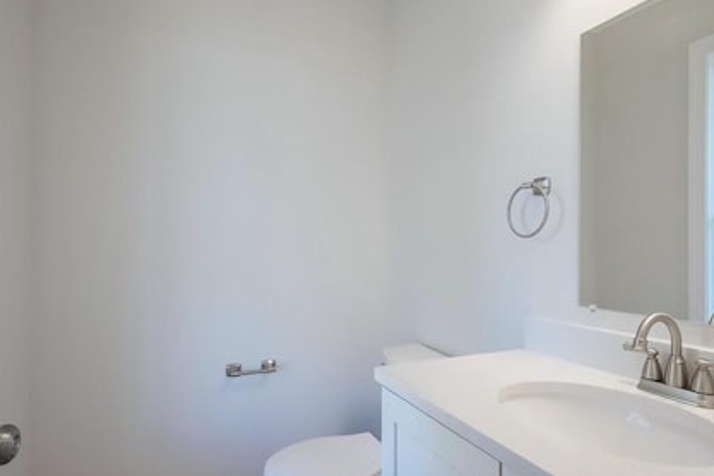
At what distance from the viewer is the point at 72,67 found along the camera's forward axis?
1644 millimetres

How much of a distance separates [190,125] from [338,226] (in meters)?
0.78

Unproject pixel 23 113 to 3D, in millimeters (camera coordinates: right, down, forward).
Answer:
(-1160, -430, 1495)

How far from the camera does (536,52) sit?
130cm

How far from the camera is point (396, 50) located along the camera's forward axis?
212 cm

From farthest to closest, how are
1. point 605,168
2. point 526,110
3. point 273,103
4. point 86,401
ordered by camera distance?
point 273,103
point 86,401
point 526,110
point 605,168

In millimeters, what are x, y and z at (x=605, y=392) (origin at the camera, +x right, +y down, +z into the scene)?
(558, 348, 909)

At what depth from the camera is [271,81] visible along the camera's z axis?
6.34 ft

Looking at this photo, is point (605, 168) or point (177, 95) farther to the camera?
point (177, 95)

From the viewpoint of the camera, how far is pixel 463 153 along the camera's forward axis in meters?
1.63

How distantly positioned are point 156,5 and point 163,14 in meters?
0.04

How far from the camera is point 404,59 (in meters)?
2.04

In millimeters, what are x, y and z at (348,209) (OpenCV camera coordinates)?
(-39, -137, 2075)

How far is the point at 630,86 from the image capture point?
1.07 m

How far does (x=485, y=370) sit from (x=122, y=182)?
5.02 feet

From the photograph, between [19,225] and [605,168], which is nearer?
[605,168]

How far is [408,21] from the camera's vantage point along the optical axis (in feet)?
6.61

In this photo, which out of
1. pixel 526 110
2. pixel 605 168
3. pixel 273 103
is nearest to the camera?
pixel 605 168

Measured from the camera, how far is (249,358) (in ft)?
6.10

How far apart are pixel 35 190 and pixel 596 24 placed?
1.94 metres

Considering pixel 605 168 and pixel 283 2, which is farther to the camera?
pixel 283 2

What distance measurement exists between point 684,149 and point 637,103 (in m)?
0.18

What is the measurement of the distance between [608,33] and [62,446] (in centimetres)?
229
